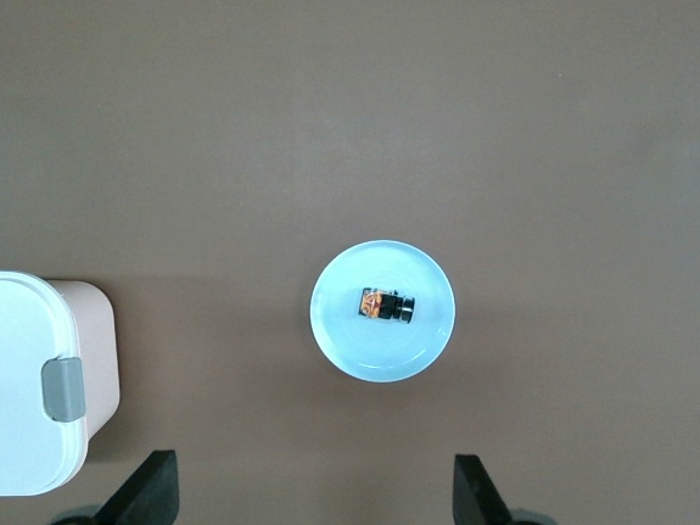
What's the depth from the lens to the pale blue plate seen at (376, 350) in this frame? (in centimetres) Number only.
62.7
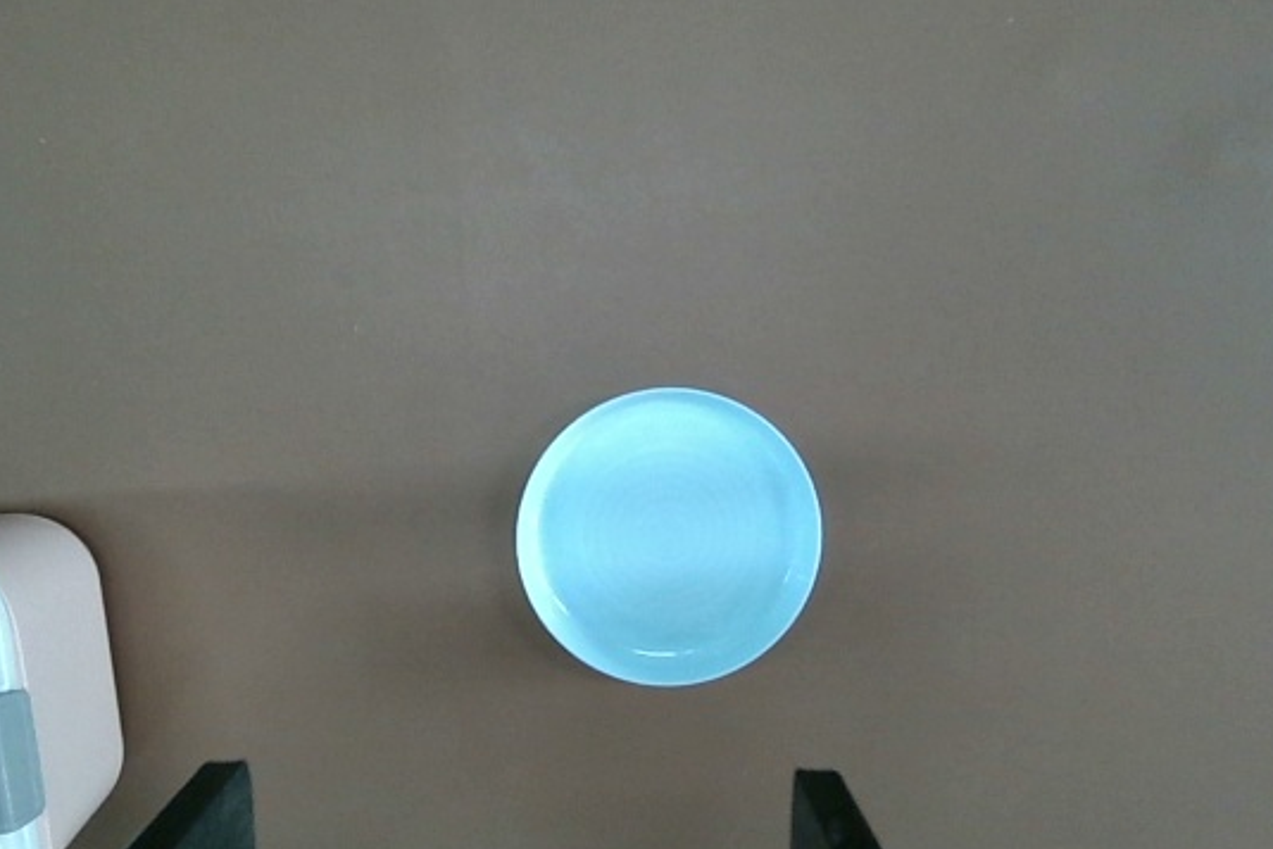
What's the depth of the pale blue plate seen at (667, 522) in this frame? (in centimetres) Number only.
57.2
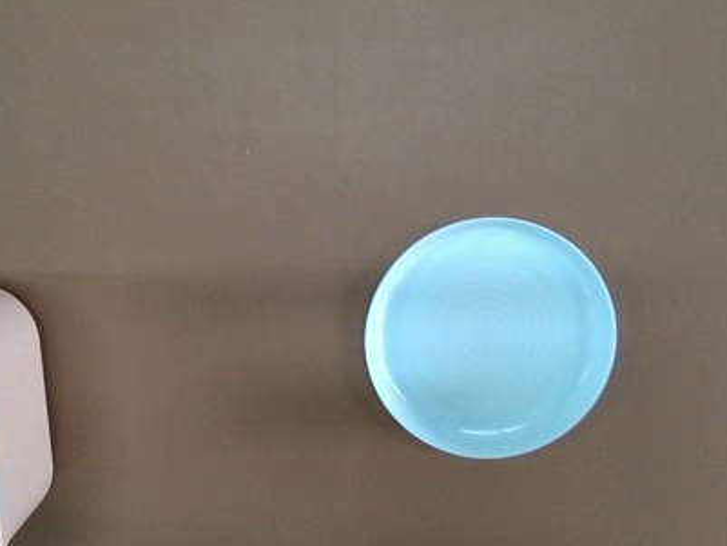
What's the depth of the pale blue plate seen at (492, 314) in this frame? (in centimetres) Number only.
53.2
